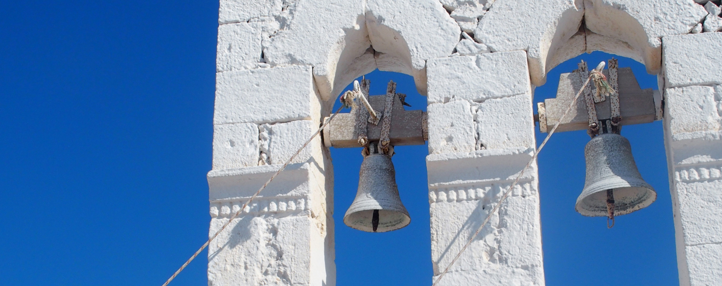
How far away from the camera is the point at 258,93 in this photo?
5.91m

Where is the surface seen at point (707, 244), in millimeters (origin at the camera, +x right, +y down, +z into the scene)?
(1709, 501, 5007)

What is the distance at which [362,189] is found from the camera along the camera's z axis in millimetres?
5845

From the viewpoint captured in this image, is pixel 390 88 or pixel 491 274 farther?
pixel 390 88

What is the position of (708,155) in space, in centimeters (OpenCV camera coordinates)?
(178, 7, 519)

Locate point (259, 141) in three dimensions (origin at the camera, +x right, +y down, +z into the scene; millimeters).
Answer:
(-568, -10, 5766)

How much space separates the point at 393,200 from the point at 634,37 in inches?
66.0

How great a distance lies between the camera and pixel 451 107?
5.59 metres

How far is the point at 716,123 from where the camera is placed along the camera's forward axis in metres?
5.26

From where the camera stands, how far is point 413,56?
5818mm

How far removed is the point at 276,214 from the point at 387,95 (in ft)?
3.41

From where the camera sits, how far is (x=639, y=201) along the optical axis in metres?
5.79

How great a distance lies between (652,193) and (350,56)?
6.46 ft

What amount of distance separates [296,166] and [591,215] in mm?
1737

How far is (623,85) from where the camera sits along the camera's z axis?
5.79 metres

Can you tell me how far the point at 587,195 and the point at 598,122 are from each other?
17.7 inches

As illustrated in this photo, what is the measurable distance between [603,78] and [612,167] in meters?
0.50

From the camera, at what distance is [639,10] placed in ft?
18.6

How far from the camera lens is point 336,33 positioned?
6009mm
